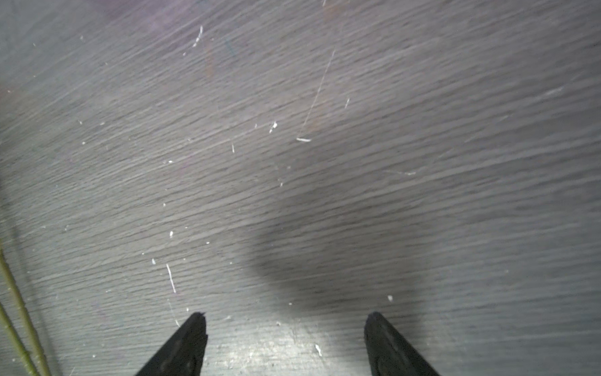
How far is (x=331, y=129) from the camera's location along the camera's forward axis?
0.114m

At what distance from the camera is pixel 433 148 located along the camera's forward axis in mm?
103

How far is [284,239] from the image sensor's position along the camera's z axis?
117 mm

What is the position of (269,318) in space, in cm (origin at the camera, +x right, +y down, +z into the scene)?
(-1.7, 6.4, 11.6)

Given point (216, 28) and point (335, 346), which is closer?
point (335, 346)

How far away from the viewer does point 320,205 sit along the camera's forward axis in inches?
4.46

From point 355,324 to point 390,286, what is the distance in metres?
0.024

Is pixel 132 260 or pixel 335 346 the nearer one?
pixel 335 346

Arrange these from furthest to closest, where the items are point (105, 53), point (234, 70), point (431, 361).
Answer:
point (105, 53)
point (234, 70)
point (431, 361)

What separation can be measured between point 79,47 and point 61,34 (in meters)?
0.024

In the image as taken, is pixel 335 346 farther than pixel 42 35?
No

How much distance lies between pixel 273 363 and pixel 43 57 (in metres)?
0.267

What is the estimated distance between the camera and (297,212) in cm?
11.6

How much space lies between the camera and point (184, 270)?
0.426ft

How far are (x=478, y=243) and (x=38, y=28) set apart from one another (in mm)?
325

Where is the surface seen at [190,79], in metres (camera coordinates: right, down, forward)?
(-0.067, -0.061, 0.135)

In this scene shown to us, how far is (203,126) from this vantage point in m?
0.131

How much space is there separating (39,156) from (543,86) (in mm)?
307

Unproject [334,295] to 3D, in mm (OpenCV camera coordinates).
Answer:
(16, 49, 109)

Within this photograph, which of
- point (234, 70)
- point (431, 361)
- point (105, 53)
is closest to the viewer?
point (431, 361)

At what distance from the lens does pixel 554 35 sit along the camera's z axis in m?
0.096

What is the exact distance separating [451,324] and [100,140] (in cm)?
22.7

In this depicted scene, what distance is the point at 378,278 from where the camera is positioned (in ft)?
0.345
